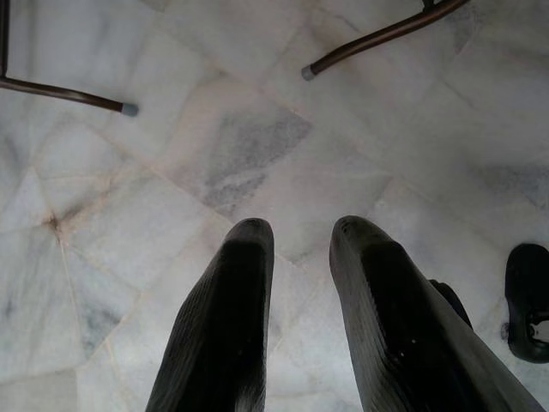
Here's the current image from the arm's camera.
### The spot at (x=76, y=306) — depth? Don't use digits.
Seven hundred forty-one millimetres

### the depth at the spot at (x=146, y=138)? Don't use digits.
Seven hundred thirty-five millimetres

### Judge whether the spot at (x=127, y=150) lies more than 400 millimetres away from the camera. (yes/no)
Yes

### please estimate depth for the spot at (x=212, y=89)
Don't use digits.
Seven hundred eleven millimetres

### How distant is the spot at (x=286, y=145) from the spot at (x=146, y=138)? Don't use digits.
Three hundred one millimetres

### The spot at (x=461, y=254) further away than the spot at (x=116, y=89)? (yes/no)
No

